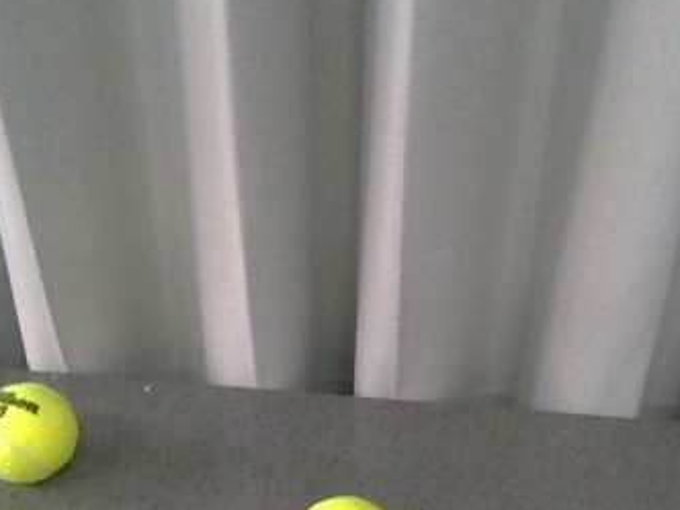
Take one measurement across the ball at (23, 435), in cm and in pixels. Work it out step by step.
Actual size ≈ 6.6 cm
Edges: (23, 384), (23, 482)
Size in the image = 482 − 384 = 98 px
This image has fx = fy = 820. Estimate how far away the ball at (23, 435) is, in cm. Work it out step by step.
Depth = focal length × actual size ÷ size in the image = 820 × 6.6 ÷ 98 = 55.2 cm
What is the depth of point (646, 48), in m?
0.521
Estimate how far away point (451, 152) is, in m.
0.565
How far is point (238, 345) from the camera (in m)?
0.661
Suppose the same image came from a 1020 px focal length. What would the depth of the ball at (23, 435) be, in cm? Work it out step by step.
Depth = focal length × actual size ÷ size in the image = 1020 × 6.6 ÷ 98 = 68.7 cm
